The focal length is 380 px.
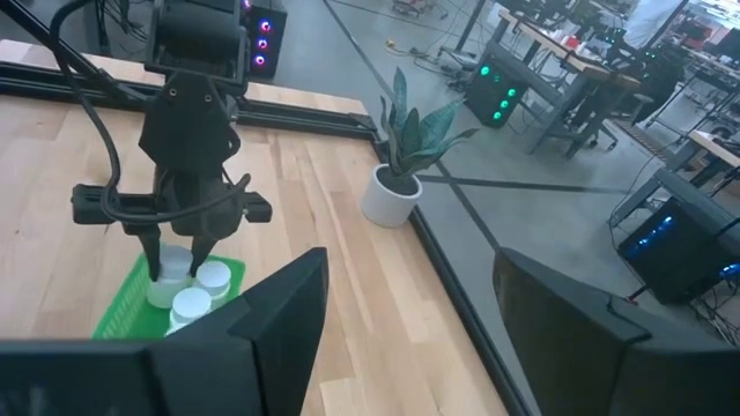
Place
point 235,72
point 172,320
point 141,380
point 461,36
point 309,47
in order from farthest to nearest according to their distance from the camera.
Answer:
1. point 461,36
2. point 309,47
3. point 172,320
4. point 235,72
5. point 141,380

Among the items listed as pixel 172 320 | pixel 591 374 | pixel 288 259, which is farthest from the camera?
pixel 288 259

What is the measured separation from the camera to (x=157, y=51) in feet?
1.014

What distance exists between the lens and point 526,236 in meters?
2.489

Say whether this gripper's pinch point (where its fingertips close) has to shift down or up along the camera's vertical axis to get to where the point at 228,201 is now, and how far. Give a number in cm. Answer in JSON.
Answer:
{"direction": "up", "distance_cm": 2.5}

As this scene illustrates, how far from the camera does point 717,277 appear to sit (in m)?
2.198

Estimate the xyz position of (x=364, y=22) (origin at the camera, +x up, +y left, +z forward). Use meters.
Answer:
(2.364, 0.051, 4.753)

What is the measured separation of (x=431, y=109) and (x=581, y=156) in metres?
1.834

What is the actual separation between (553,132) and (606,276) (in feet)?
5.340

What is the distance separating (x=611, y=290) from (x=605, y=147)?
2.826 metres

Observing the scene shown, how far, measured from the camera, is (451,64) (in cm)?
434.3

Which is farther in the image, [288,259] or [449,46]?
[449,46]

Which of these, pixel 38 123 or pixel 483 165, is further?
pixel 483 165

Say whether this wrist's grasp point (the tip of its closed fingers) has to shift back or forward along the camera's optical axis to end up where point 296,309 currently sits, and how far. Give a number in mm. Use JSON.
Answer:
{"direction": "back", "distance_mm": 32}

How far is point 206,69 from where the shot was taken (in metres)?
0.322

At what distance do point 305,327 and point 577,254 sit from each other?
9.342ft

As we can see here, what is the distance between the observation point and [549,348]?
7.2 centimetres

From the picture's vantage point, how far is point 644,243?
256.5 cm

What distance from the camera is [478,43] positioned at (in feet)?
15.098

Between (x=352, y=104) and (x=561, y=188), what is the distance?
2.826 metres

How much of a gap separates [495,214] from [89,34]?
8.065ft

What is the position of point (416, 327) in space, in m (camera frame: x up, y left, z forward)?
(-0.173, -0.070, 0.544)

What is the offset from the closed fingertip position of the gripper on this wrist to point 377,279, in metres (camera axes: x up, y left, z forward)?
(-0.092, -0.003, 0.478)

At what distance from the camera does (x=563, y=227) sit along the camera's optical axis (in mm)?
2745

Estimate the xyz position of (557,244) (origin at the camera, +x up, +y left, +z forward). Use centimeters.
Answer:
(-24.6, -128.9, 254.5)

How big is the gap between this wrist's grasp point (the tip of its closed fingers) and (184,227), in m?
0.296

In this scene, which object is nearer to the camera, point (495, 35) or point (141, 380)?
point (141, 380)
